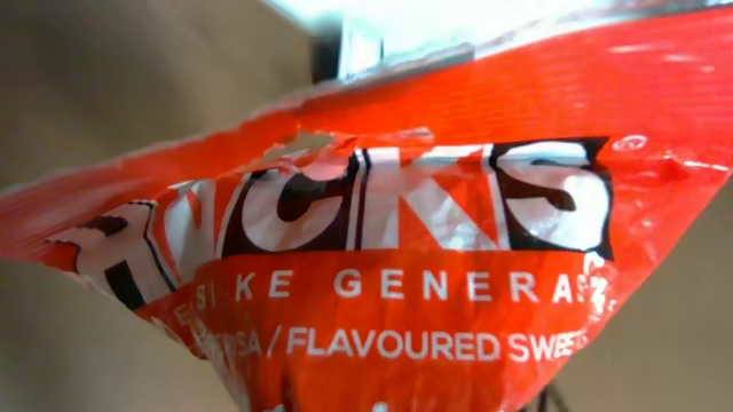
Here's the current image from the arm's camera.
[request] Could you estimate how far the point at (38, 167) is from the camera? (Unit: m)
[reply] 0.30 metres.
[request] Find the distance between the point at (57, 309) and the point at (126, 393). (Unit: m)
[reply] 0.09 metres.
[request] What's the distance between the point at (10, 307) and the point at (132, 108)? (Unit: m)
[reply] 0.20 metres.
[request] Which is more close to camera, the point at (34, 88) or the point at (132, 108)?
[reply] The point at (34, 88).
